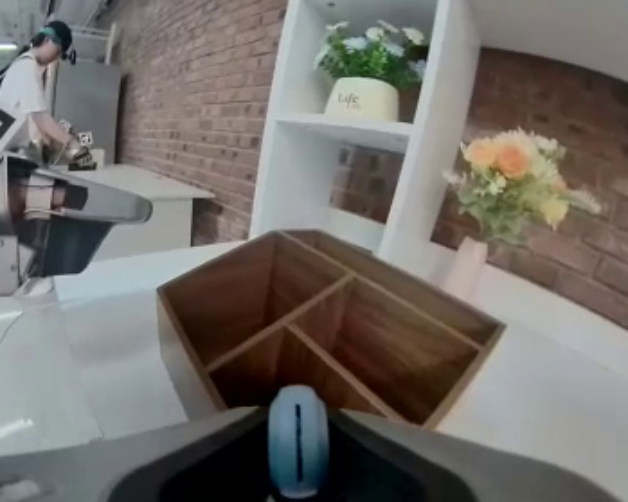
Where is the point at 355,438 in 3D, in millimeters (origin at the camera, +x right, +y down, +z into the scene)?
(14, 60, 76)

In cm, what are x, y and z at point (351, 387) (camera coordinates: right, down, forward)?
(1.9, 6.5, 12.0)

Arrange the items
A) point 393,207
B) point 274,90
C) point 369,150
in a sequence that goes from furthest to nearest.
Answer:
point 369,150, point 274,90, point 393,207

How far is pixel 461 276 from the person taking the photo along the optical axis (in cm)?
42.2

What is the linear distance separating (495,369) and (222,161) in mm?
1132

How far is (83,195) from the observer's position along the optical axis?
175 millimetres

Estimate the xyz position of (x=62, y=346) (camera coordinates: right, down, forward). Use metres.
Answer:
(-0.241, 0.088, 0.191)

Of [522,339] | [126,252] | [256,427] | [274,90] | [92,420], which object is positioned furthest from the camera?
[126,252]

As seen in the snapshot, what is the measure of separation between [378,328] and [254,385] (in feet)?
0.289

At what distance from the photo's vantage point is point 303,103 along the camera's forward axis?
1.645 ft

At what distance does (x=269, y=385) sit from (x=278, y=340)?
3.8cm

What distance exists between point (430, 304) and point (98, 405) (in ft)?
0.880

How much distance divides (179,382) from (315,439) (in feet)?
0.433

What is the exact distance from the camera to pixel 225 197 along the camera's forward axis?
3.604 ft

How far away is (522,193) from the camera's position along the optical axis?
0.983 feet

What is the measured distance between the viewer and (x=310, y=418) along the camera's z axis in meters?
0.087

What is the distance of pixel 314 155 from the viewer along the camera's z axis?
1.920ft

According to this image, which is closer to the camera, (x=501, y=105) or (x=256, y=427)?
(x=256, y=427)

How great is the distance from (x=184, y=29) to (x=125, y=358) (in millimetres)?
1685

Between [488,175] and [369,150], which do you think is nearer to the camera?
[488,175]

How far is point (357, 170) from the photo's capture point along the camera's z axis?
726mm

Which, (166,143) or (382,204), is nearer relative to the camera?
(382,204)

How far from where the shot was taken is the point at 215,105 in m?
1.063
